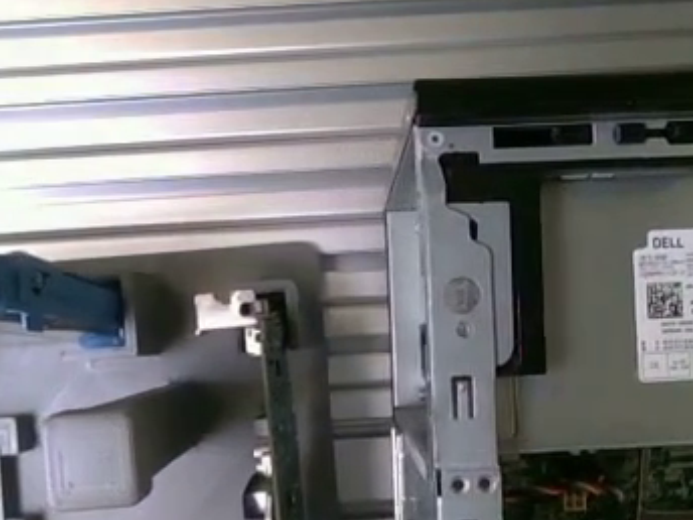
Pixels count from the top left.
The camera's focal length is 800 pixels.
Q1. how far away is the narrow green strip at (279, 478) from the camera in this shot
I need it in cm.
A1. 29.6cm

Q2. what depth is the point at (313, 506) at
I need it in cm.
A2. 36.5cm

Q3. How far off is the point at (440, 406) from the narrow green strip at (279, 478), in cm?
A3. 11.3cm

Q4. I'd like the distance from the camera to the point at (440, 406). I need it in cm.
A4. 20.5cm

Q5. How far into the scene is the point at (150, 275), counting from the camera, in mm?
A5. 374mm

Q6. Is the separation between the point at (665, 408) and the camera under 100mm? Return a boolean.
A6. false

